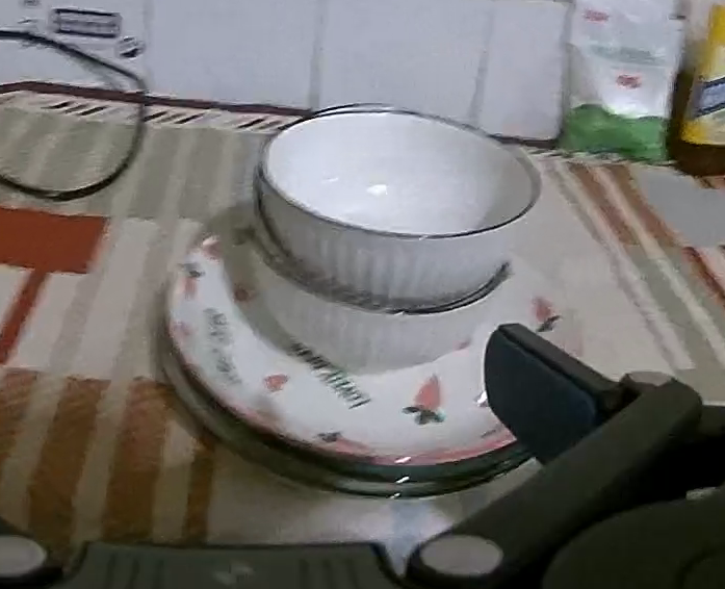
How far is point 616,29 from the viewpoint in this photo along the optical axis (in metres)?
0.66

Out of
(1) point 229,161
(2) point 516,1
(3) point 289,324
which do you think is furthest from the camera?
(2) point 516,1

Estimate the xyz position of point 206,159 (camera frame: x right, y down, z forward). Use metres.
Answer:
(-0.122, -0.105, 0.592)

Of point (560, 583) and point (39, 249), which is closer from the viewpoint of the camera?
point (560, 583)

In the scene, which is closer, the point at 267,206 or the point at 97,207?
the point at 267,206

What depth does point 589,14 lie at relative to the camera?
2.154 ft

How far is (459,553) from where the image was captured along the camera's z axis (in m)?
0.07

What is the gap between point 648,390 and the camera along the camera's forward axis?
10.4 cm

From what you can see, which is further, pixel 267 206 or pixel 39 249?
pixel 39 249

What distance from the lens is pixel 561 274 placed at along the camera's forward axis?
51.4cm

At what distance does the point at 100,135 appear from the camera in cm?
59.5

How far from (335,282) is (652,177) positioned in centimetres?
46.3

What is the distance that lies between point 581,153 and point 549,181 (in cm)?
8.3

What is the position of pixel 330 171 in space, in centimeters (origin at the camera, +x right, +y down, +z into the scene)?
(-1.5, -5.8, 36.4)

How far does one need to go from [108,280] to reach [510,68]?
427 millimetres

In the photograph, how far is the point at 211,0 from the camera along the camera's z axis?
0.63 metres

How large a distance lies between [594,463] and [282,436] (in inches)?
9.12

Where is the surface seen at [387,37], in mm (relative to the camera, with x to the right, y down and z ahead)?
(26, -225, 663)

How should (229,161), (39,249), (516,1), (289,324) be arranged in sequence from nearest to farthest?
(289,324) → (39,249) → (229,161) → (516,1)

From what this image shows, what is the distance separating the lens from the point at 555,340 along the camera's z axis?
385mm

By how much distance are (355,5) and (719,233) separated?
37.0 centimetres

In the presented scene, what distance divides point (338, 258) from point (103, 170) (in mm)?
323

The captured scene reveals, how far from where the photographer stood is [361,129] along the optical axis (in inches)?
14.60
